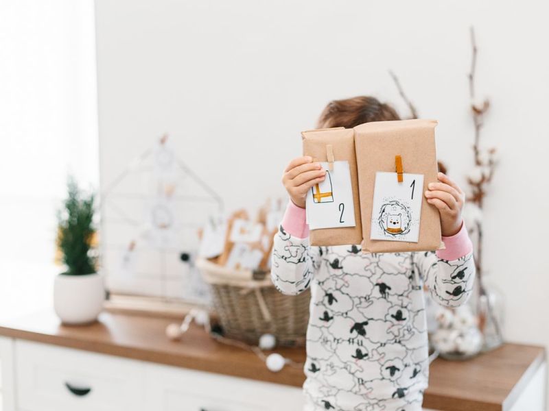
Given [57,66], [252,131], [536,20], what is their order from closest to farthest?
[536,20] < [252,131] < [57,66]

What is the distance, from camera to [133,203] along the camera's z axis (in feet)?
6.29

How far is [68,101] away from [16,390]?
3.78ft

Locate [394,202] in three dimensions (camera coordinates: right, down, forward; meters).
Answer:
(0.16, 0.00, 0.89)

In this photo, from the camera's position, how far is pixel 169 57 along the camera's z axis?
183 centimetres

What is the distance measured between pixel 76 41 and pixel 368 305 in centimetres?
172

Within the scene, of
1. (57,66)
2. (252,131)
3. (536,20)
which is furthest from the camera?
(57,66)

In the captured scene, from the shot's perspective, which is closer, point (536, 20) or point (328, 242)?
point (328, 242)

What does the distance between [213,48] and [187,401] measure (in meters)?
0.92

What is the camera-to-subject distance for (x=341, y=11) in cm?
161

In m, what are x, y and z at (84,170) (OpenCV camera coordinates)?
(-0.74, -0.13, 2.54)

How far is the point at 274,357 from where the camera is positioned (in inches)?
53.7

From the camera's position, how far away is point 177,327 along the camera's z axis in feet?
5.18

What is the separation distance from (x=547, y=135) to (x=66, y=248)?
1.23 metres

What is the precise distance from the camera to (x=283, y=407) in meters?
1.37

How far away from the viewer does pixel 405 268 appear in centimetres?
112

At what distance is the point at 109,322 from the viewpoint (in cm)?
174

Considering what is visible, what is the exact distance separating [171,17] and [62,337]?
2.97ft

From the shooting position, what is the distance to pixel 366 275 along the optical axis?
1122mm

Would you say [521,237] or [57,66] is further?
[57,66]

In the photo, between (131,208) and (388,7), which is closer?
(388,7)

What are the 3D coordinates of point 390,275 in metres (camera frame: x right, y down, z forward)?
(0.20, 0.12, 1.12)

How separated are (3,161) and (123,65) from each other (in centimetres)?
100
